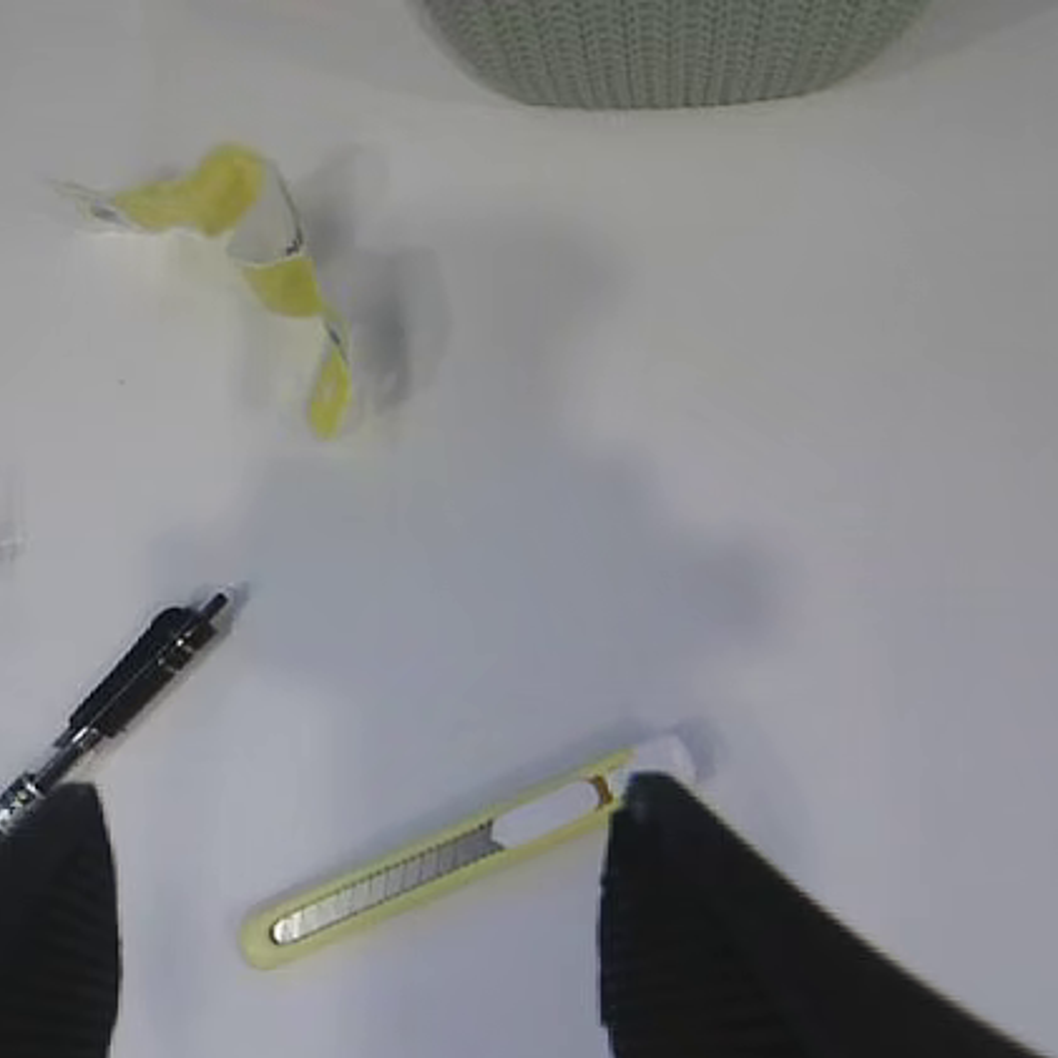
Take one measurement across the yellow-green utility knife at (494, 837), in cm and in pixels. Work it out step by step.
Physical span: about 12.7 cm
Opposite edges: (242, 949), (689, 752)
Span in pixels = sqrt((689 - 242)^2 + (949 - 752)^2) = 488 px
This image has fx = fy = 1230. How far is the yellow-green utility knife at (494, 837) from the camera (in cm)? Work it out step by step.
Depth = focal length * physical span / span in pixels = 1230 * 12.7 / 488 = 32.0 cm
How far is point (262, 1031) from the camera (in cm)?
32.7
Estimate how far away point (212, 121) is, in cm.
39.4
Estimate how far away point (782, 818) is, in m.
0.308
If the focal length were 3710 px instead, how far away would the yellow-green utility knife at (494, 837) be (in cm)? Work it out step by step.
Depth = focal length * physical span / span in pixels = 3710 * 12.7 / 488 = 96.6 cm
